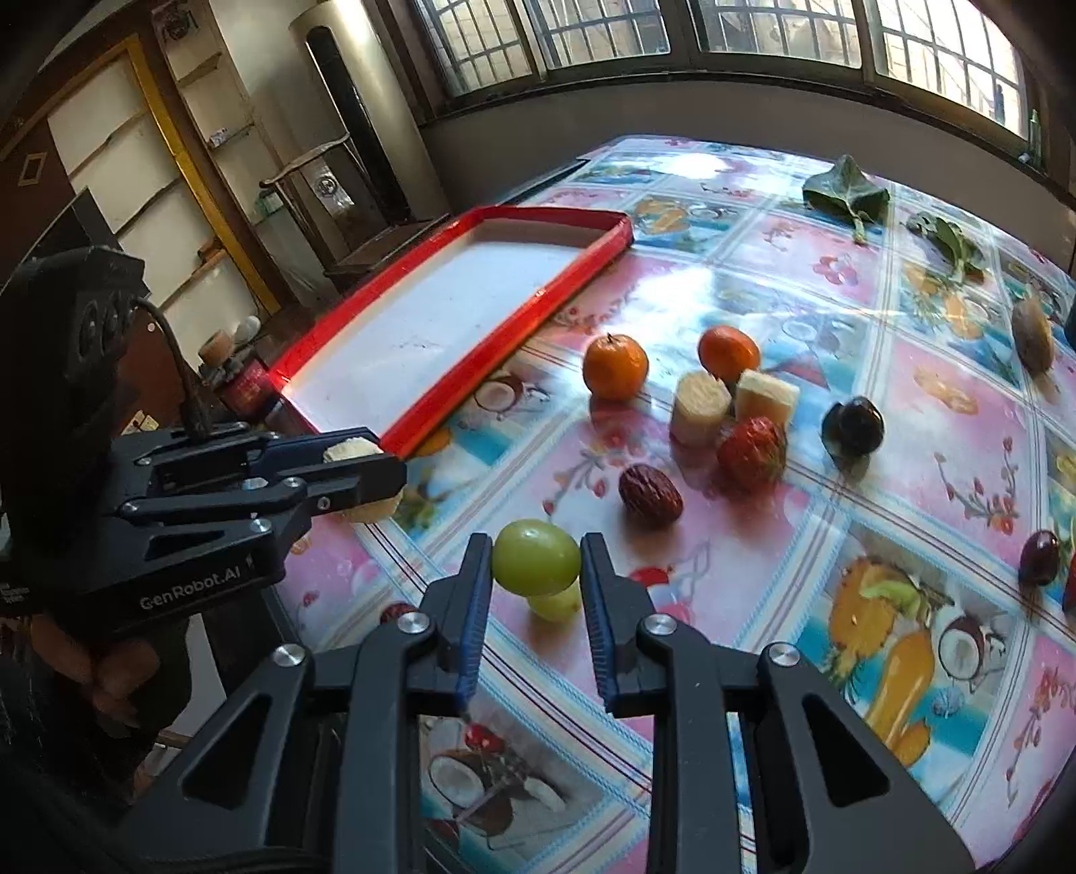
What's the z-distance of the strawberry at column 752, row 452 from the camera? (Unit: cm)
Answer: about 14.8 cm
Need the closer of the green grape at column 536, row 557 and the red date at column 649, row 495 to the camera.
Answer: the green grape
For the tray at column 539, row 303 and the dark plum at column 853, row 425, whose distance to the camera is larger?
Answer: the tray
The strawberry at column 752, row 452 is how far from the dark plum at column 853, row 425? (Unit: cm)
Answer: about 6.0 cm
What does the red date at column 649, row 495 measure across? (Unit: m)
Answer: about 0.021 m
